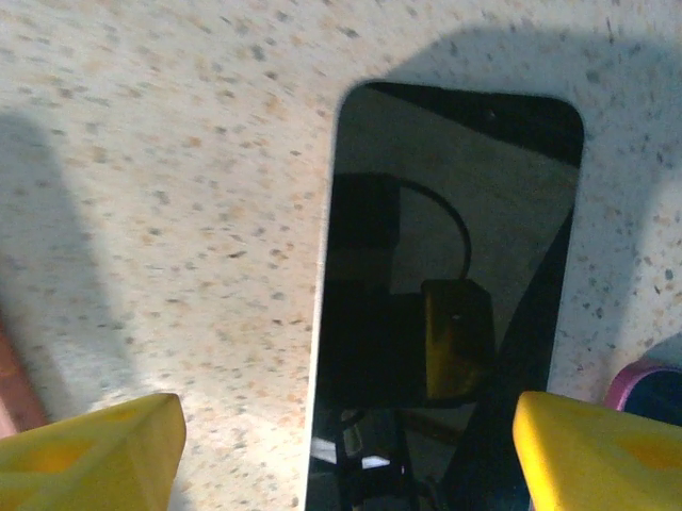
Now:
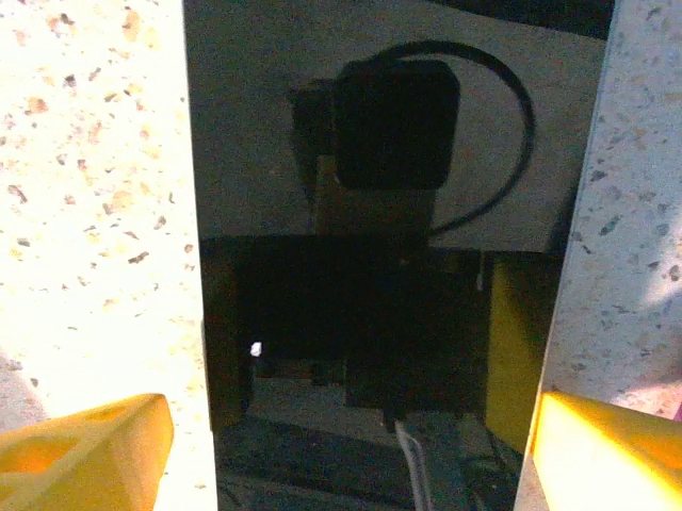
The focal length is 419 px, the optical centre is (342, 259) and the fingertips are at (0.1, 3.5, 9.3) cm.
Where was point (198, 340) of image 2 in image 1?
[266, 321]
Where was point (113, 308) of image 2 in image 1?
[207, 289]
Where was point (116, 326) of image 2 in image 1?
[206, 303]
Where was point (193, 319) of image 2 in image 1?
[266, 305]
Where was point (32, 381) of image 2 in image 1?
[127, 340]
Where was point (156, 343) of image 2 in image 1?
[233, 320]
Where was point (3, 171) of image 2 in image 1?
[156, 181]
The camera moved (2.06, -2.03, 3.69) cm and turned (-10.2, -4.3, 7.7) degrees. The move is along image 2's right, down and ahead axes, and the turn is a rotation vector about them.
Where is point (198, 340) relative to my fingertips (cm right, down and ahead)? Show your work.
Match in image 1: (266, 321)
Lens distortion: small
Without the rotation = (266, 321) rotated by (10.2, 4.3, -7.7) degrees = (303, 253)
Shift in x = 303 − 198 = 105 px
Pixels from centre = 303 − 342 = -39 px
Depth = (focal length × move right − pixels from centre × move ahead) ÷ shift = (419 × 2.06 − (-39) × 3.69) ÷ 105 = (863.14 − (-143.91)) ÷ 105 = 1007.05 ÷ 105 = 9.6 cm
Right of the camera = (x − centre x) × depth ÷ focal length = (198 − 342) × 9.6 ÷ 419 = -3.3 cm
Down from the camera = (y − centre y) × depth ÷ focal length = (340 − 259) × 9.6 ÷ 419 = 1.9 cm
Offset = (right, down, depth) − fingertips = (-3.3, 1.9, 9.6) − (0.1, 3.5, 9.3) = (-3.4, -1.6, 0.3) cm
Between the fingers? maybe
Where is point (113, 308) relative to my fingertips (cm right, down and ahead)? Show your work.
Match in image 1: (207, 289)
Lens distortion: small
Without the rotation = (207, 289) rotated by (10.2, 4.3, -7.7) degrees = (241, 230)
Shift in x = 241 − 113 = 128 px
Pixels from centre = 241 − 342 = -101 px
Depth = (focal length × move right − pixels from centre × move ahead) ÷ shift = (419 × 2.06 − (-101) × 3.69) ÷ 128 = (863.14 − (-372.69)) ÷ 128 = 1235.83 ÷ 128 = 9.7 cm
Right of the camera = (x − centre x) × depth ÷ focal length = (113 − 342) × 9.7 ÷ 419 = -5.3 cm
Down from the camera = (y − centre y) × depth ÷ focal length = (308 − 259) × 9.7 ÷ 419 = 1.1 cm
Offset = (right, down, depth) − fingertips = (-5.3, 1.1, 9.7) − (0.1, 3.5, 9.3) = (-5.4, -2.4, 0.4) cm
Between the fingers? no
